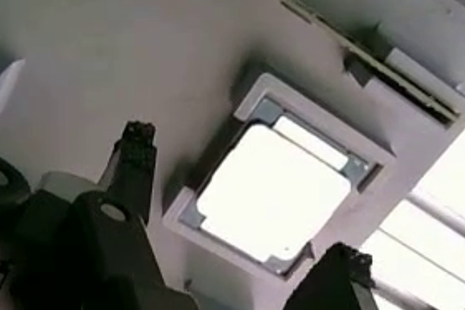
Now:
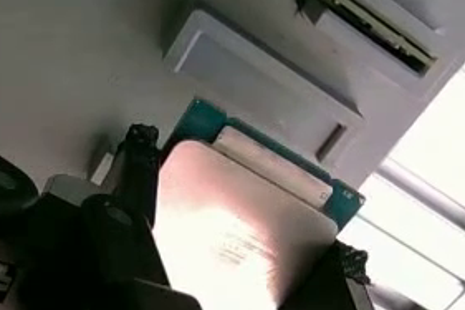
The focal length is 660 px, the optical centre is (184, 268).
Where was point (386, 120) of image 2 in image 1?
[415, 159]
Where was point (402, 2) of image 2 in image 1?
[430, 63]
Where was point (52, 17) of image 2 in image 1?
[140, 75]
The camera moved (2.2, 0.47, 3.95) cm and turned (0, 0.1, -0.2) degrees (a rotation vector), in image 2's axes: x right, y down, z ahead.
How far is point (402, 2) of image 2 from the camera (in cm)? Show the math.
Same point in image 1: (430, 63)
Lens distortion: small
Without the rotation = (430, 63) rotated by (0, -0.1, 0.2) degrees = (429, 64)
Disparity in y = 64 - 2 = 62 px
Pixels from centre = 64 - 268 = -204 px
Depth = (focal length * move down - pixels from centre * move ahead) / disparity = (660 * 0.47 - (-204) * 3.95) / 62 = (310.2 - (-805.8)) / 62 = 1116 / 62 = 18.0 cm
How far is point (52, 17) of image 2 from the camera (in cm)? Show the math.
Same point in image 1: (140, 75)
Lens distortion: small
Without the rotation = (140, 75) rotated by (0, -0.1, 0.2) degrees = (140, 75)
Disparity in x = 140 - 52 = 88 px
Pixels from centre = 140 - 184 = -44 px
Depth = (focal length * move right - pixels from centre * move ahead) / disparity = (660 * 2.2 - (-44) * 3.95) / 88 = (1452 - (-173.8)) / 88 = 1625.8 / 88 = 18.5 cm
